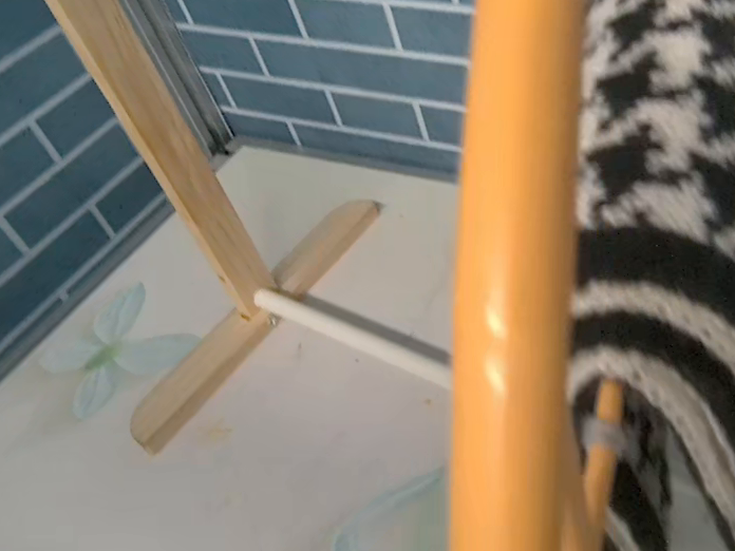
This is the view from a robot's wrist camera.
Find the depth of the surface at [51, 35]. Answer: 62.3cm.
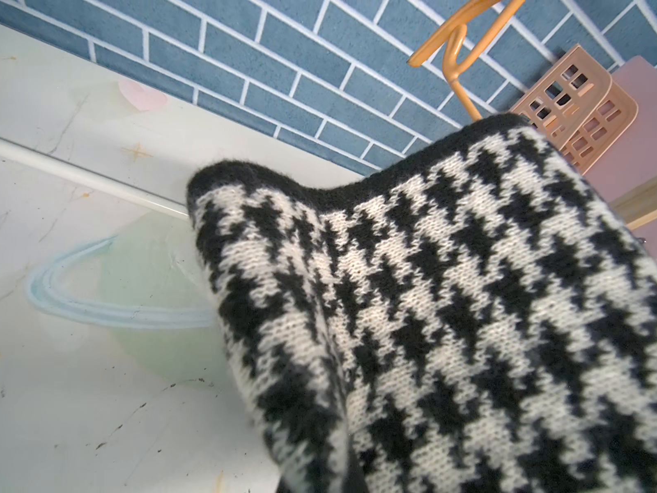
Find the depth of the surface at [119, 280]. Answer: 23.0cm.
